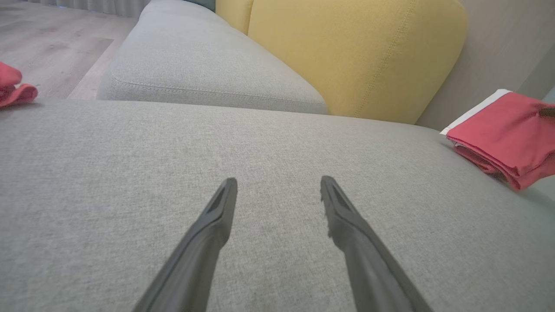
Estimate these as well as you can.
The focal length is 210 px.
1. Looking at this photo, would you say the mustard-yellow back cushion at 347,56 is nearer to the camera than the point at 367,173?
No
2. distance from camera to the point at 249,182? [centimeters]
Roughly 18.0 cm
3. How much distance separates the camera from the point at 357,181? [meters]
Roughly 0.218 m
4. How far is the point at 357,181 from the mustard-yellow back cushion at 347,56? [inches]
Roughly 20.6 in
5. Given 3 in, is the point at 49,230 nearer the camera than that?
No
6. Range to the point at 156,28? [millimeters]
Roughly 693 mm
